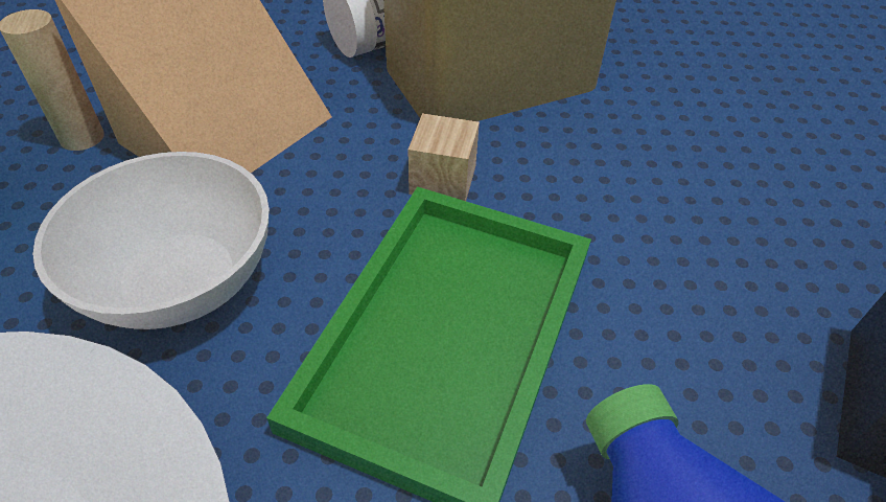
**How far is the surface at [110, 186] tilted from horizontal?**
76°

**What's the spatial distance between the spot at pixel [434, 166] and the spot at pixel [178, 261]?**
137 millimeters

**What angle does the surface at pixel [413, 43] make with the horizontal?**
90°

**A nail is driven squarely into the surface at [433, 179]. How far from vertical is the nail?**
90°

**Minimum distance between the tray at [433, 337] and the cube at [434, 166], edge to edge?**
7 millimeters

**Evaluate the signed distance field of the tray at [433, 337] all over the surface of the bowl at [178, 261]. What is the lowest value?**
41 millimeters

